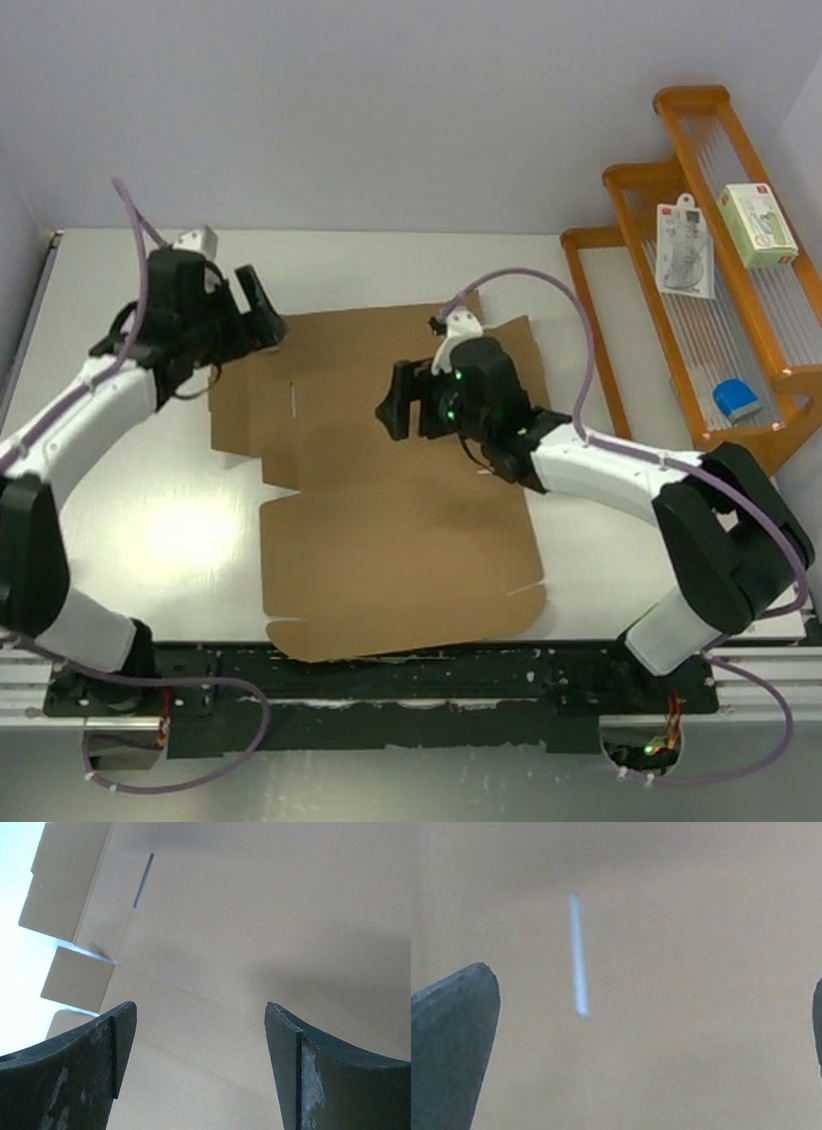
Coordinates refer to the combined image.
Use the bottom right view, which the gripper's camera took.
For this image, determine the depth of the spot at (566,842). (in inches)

11.2 in

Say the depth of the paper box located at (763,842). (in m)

0.320 m

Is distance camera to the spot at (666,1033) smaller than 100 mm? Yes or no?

no

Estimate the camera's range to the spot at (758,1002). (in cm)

33.0 cm

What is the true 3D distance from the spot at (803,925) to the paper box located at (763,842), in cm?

5.2 cm

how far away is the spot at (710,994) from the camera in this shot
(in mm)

320 mm

